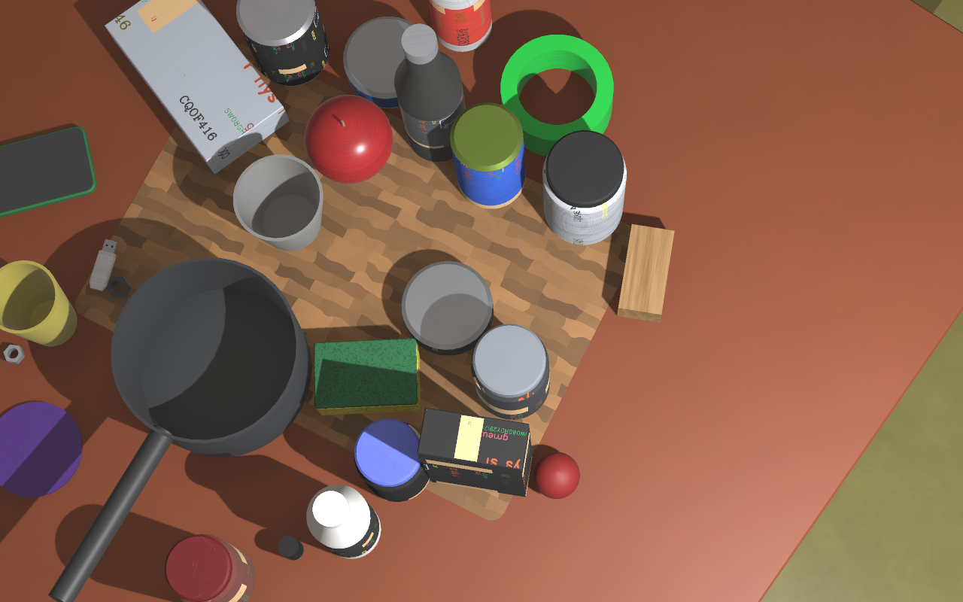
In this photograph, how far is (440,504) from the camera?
1.595 meters

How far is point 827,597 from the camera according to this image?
7.384ft

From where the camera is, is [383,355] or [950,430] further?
[950,430]

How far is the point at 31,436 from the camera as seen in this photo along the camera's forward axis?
1.625m

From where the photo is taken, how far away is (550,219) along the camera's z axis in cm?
162.0

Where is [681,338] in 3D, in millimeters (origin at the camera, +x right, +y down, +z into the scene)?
(188, 35, 1623)

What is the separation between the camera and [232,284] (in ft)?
5.372

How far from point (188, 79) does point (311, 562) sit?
0.477 meters

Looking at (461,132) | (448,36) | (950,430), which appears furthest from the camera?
(950,430)

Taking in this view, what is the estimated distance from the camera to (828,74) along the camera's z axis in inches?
66.15

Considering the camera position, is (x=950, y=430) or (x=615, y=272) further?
(x=950, y=430)

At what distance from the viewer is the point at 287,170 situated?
162.5 centimetres

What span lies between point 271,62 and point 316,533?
1.504 ft

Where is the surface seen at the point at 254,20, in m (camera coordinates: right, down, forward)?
(-0.210, -0.260, 1.602)

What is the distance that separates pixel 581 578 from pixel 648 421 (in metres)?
0.158

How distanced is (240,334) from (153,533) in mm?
202

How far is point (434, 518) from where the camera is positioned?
1.593 metres

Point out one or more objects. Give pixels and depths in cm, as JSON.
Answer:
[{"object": "sponge", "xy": [366, 376], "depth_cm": 158.7}, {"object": "jar", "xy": [390, 460], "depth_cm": 150.7}]
